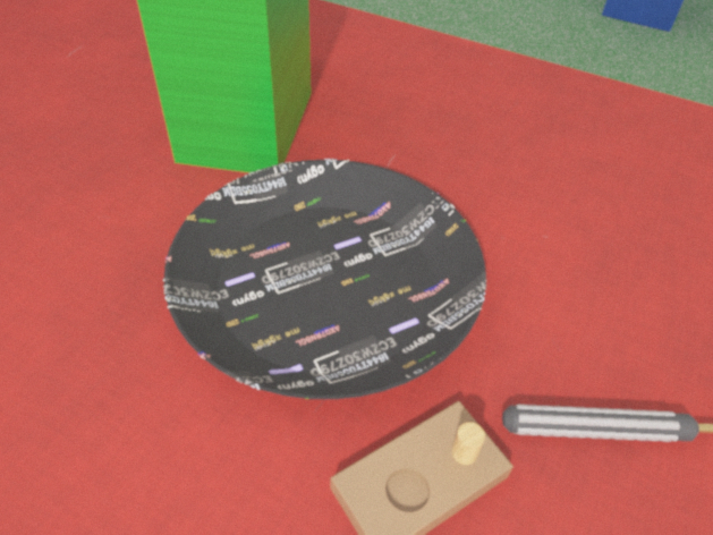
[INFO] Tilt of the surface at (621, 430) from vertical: 37 degrees
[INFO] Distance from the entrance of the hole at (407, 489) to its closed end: 0.4 centimeters
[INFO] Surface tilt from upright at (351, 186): 52 degrees
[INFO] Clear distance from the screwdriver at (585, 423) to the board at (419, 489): 1.1 centimeters
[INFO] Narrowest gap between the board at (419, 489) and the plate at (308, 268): 1.6 centimeters
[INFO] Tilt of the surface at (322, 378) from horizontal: 35 degrees
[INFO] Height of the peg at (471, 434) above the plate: 1.5 centimeters
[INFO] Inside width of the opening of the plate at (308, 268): 15.0 centimeters
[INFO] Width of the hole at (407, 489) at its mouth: 1.7 centimeters
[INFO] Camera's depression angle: 48 degrees
